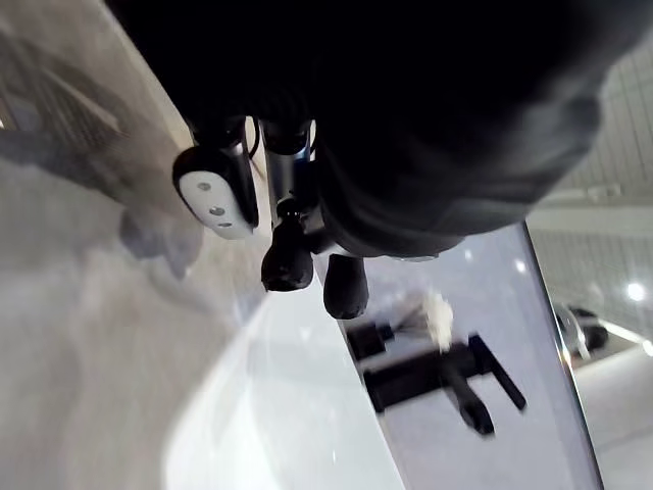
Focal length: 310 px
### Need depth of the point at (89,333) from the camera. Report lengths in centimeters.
11.7 centimeters.

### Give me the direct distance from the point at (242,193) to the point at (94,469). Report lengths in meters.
0.112 meters.

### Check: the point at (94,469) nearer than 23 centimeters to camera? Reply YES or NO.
YES.

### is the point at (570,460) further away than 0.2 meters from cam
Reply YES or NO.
YES.

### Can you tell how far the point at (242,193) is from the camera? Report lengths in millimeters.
110 millimeters.

